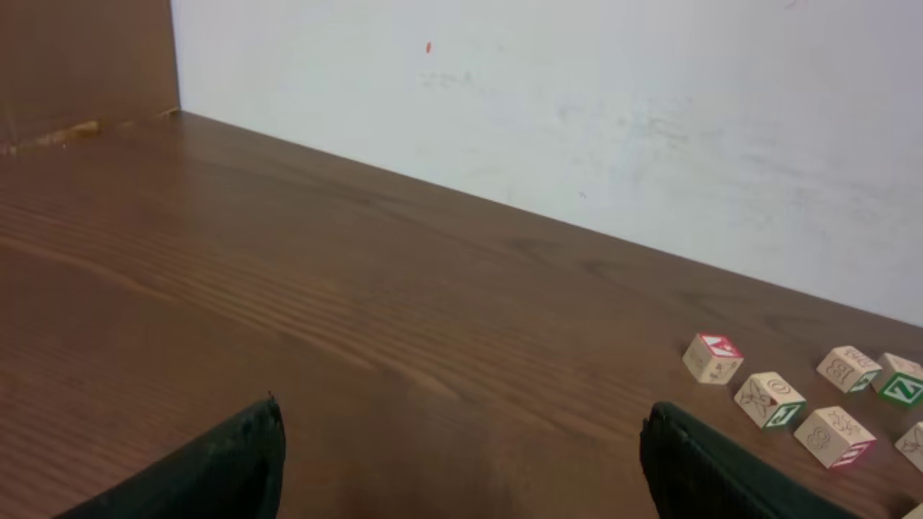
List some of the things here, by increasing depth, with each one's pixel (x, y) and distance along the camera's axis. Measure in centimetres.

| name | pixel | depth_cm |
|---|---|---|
| wooden alphabet block | [834, 437] | 33.4 |
| wooden alphabet block | [766, 398] | 35.5 |
| wooden alphabet block | [710, 358] | 38.5 |
| wooden alphabet block | [847, 368] | 42.0 |

